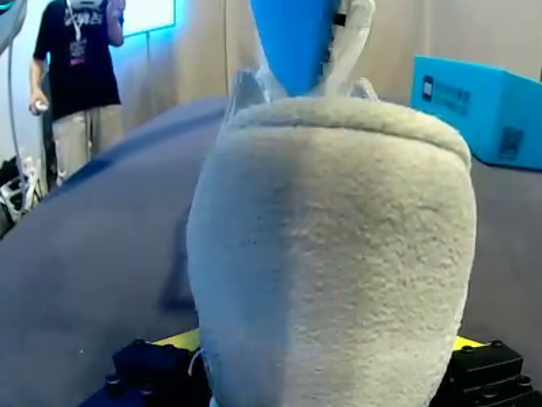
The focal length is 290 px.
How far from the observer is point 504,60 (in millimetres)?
1191

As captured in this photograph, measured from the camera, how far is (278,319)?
55mm

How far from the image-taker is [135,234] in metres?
0.233

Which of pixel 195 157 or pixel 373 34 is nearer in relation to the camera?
pixel 195 157

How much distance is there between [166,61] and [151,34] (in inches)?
9.91

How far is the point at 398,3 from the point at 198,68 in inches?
54.06

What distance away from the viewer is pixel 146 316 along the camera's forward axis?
15.4cm

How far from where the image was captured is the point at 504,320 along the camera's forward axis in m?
0.117

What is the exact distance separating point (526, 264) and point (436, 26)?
1.816 m

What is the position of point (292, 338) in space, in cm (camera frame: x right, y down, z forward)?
(0.4, 2.7, 5.4)

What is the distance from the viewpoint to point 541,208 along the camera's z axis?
0.213 m

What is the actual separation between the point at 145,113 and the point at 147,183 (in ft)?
6.383

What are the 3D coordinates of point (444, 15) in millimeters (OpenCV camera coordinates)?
(991, -1204, 1247)

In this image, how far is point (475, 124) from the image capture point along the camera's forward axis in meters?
0.338

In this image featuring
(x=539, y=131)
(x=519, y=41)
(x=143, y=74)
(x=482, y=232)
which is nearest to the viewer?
(x=482, y=232)

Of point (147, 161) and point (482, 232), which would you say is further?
point (147, 161)

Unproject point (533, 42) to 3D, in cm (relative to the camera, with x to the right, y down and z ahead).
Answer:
(157.4, -110.2, 101.8)

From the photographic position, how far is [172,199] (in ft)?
0.924

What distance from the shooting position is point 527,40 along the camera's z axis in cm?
103.2

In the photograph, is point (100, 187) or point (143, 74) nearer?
point (100, 187)

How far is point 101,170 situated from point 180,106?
1.509 feet

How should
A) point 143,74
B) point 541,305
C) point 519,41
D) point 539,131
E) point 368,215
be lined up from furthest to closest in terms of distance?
1. point 143,74
2. point 519,41
3. point 539,131
4. point 541,305
5. point 368,215

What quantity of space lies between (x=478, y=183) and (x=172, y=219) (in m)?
0.333
